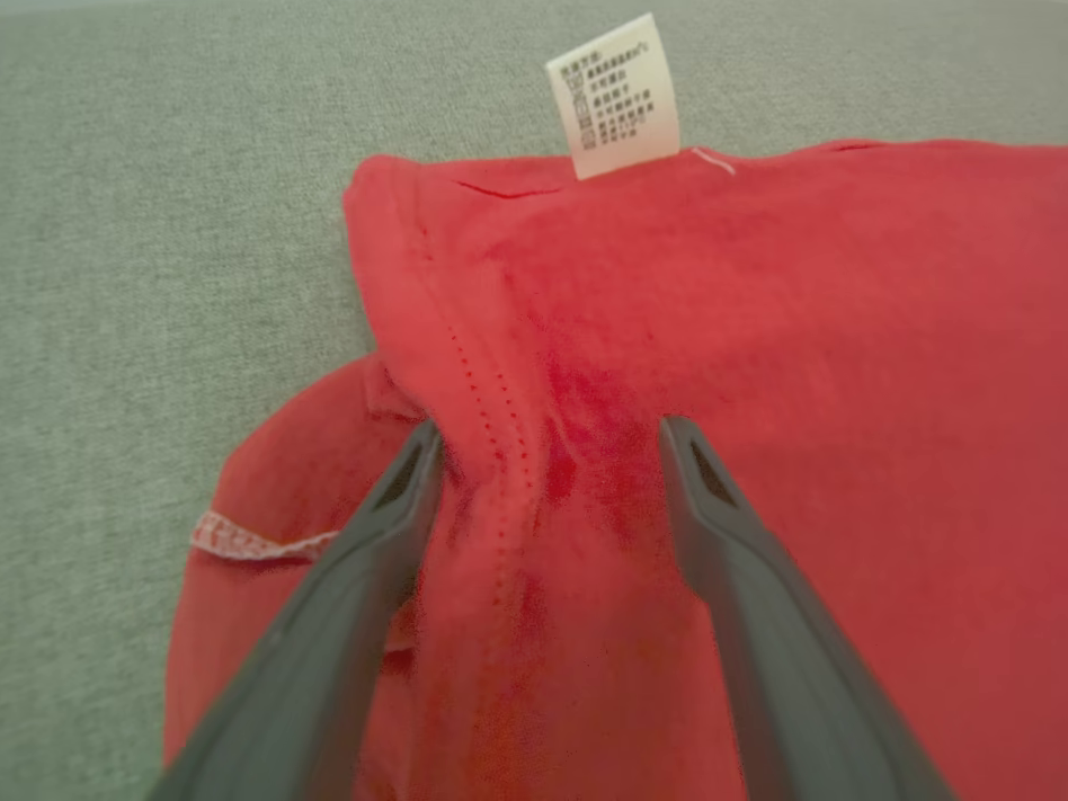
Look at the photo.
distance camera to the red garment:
4.4 inches
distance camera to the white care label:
4.5 inches
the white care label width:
1.0 inches
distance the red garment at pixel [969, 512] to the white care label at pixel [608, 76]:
4.7 inches
